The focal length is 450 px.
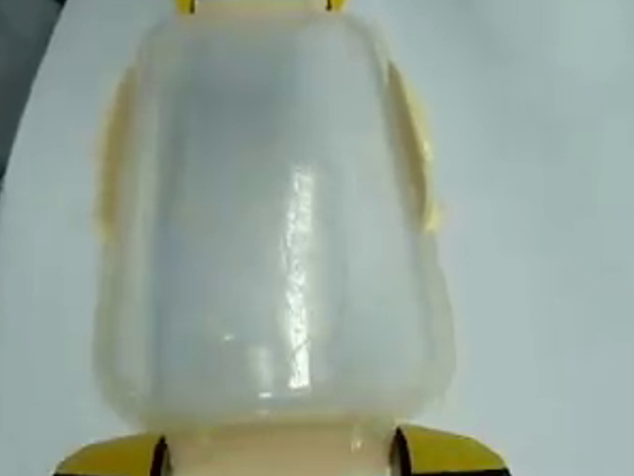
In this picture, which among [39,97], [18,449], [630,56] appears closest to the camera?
[18,449]

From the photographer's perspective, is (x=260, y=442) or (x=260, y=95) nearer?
(x=260, y=442)

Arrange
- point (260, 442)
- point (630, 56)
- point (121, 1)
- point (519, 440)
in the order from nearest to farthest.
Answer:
point (260, 442)
point (519, 440)
point (121, 1)
point (630, 56)

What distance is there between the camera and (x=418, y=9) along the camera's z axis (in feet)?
1.326

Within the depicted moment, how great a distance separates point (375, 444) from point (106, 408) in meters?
0.185

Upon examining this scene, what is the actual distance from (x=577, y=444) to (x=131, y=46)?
0.466 m

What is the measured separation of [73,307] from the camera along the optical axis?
0.249 meters

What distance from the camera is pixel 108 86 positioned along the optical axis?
0.318m

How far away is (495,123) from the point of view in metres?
0.354

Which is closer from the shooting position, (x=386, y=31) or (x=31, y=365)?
(x=31, y=365)

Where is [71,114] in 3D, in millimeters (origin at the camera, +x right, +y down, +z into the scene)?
(-188, -94, 303)

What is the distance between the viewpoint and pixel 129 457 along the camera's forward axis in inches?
3.49

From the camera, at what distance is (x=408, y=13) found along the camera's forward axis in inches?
15.70

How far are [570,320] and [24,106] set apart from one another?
47.0 centimetres

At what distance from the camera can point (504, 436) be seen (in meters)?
0.254

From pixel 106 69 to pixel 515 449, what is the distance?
41.4 cm

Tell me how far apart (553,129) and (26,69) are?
479 mm

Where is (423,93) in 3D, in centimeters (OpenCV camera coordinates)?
(8.9, -11.8, 35.5)

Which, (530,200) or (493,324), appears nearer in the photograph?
(493,324)

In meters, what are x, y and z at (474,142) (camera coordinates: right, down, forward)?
(0.127, -0.074, 0.341)

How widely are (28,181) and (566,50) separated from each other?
1.769 feet

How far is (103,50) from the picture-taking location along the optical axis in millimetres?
332

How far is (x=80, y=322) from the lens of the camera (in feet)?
0.809
